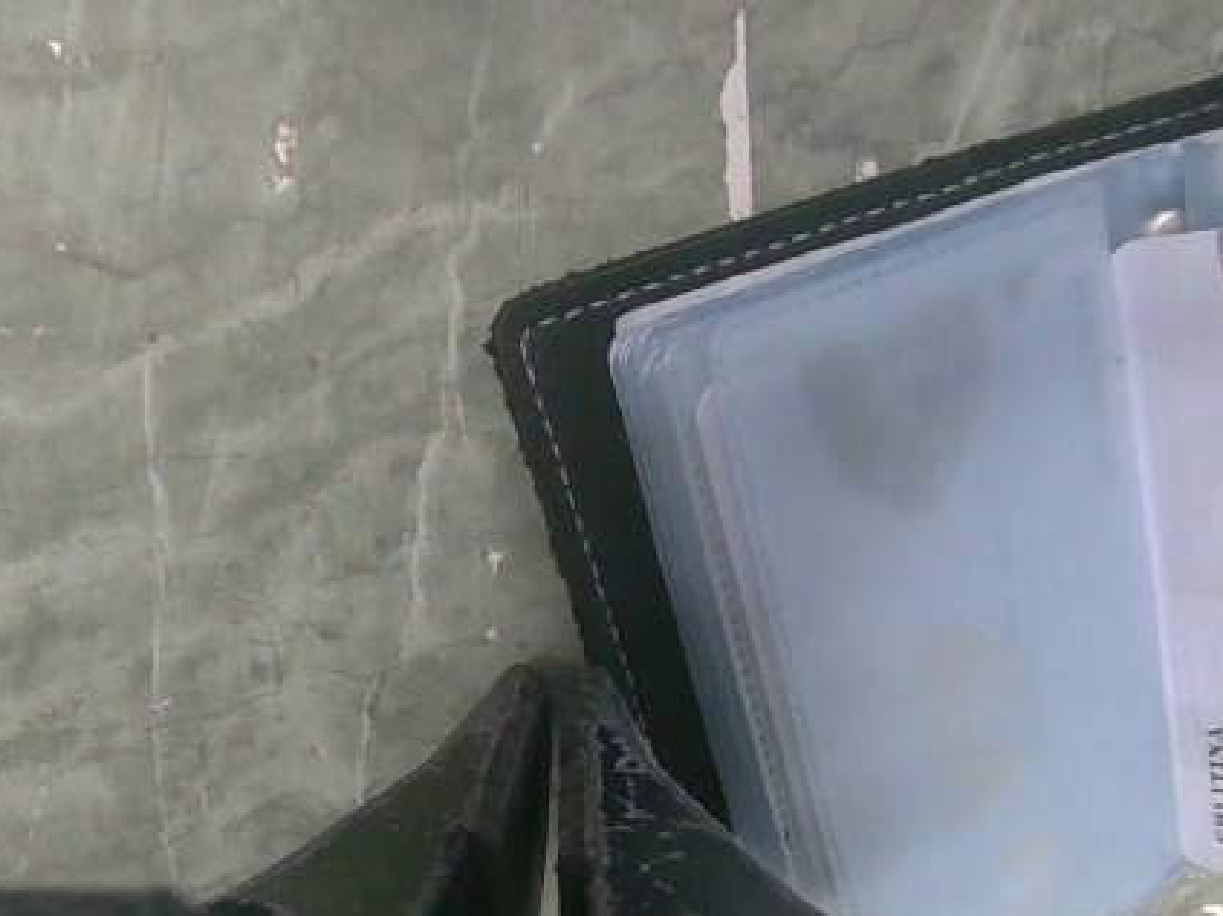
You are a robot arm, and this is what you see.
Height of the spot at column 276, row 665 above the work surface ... 0.0 centimeters.
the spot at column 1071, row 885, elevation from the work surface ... 1.6 centimeters.
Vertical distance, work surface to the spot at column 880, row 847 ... 1.9 centimeters.
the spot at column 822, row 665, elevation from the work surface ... 1.7 centimeters.
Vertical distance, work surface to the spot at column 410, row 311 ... 0.0 centimeters.
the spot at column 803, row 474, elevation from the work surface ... 1.6 centimeters.
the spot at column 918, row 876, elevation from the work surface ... 1.8 centimeters.
